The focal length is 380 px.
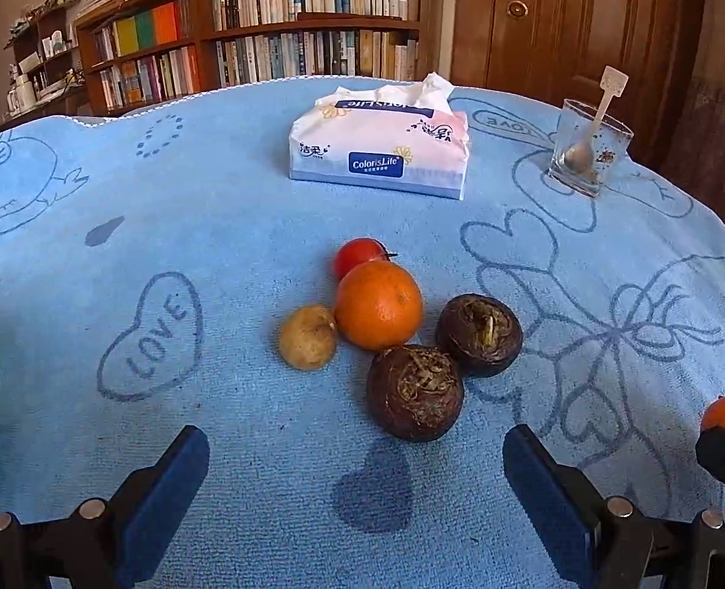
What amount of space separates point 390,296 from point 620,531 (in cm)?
12.0

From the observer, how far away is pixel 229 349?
0.165m

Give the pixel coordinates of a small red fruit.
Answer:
[357,256]

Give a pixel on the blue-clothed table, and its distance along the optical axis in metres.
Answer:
(235, 232), 0.224 metres

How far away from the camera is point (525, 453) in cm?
9.2

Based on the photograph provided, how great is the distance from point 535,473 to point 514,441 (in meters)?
0.017

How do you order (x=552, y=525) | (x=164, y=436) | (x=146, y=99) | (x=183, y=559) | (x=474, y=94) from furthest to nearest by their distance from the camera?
(x=146, y=99)
(x=474, y=94)
(x=164, y=436)
(x=183, y=559)
(x=552, y=525)

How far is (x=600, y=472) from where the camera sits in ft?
0.407

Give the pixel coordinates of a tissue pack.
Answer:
(380, 147)

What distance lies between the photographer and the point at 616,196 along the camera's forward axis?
0.297m

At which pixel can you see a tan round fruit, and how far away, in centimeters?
(307, 336), 14.9 centimeters

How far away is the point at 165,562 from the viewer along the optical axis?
0.095m

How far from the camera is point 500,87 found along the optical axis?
1094mm

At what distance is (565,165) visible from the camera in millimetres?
294

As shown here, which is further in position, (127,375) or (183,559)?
(127,375)

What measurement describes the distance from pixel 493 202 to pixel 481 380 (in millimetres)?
150

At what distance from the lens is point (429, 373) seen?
0.444 feet

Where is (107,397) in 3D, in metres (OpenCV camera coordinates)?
(-0.119, 0.045, 0.141)

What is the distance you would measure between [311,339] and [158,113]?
15.16 inches

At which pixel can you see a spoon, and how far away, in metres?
[584,149], 0.270 metres

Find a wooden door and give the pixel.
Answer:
(571,6)

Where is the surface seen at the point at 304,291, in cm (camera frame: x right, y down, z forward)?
(-3.0, -0.2, 19.2)

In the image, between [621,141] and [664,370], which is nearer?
[664,370]
